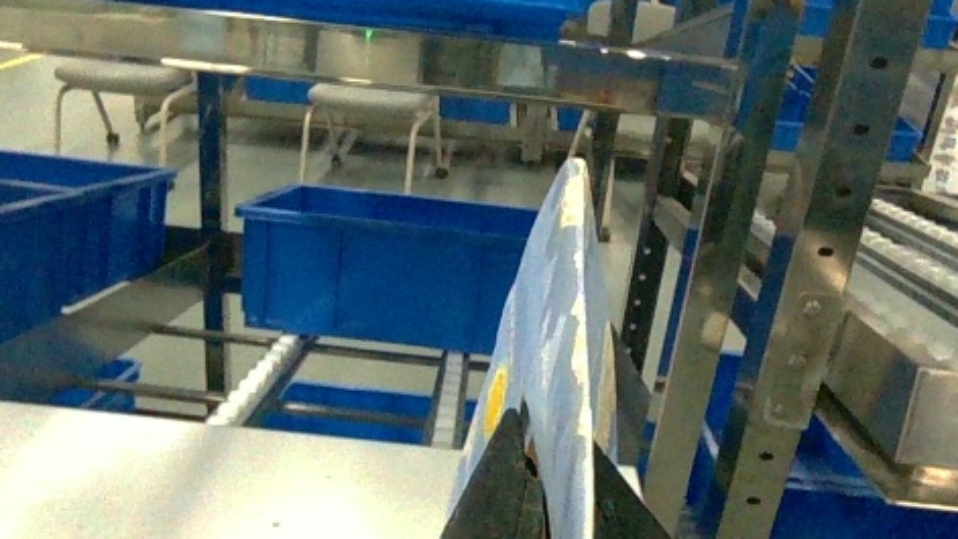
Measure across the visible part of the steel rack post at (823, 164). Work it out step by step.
True size ≈ 6.3 cm
Edge pixels: (796, 156), (874, 179)
Apparent size = √((874 − 796)² + (179 − 156)²) = 81 px
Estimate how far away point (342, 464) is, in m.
0.665
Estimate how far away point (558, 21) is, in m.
0.576
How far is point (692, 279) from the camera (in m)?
0.636
